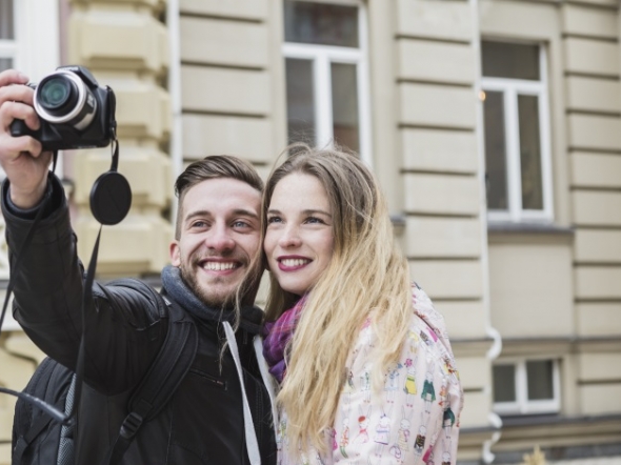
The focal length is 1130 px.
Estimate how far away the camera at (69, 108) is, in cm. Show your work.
Endpoints: (9, 126), (116, 126)
Actual size: about 20.2 cm
Apparent size = 116 - 9 = 107 px
Distance from the camera = focal length * actual size / apparent size = 1130 * 20.2 / 107 = 213.3 cm
